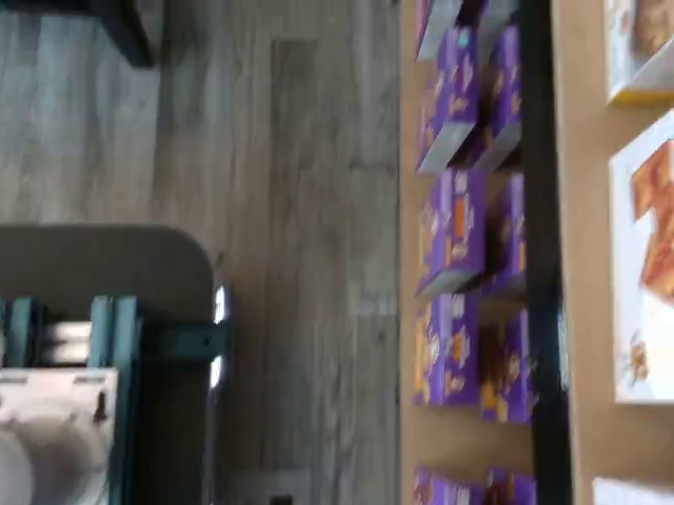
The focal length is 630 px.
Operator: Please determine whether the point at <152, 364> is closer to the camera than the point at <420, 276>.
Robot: yes
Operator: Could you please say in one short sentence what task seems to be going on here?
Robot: The robot or gripper seems to be handling or arranging boxed goods on shelves.
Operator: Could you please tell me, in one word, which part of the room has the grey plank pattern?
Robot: Floor
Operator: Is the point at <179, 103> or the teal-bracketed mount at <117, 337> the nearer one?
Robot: the teal-bracketed mount at <117, 337>
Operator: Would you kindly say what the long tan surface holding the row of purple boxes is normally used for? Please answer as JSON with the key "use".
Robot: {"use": "storing or displaying items"}
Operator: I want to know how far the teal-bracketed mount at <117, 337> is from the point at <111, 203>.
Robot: 50.1 cm
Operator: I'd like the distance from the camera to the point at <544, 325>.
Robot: 40.0 cm
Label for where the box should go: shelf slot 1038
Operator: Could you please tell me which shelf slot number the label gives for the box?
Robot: The label gives shelf slot 1038.
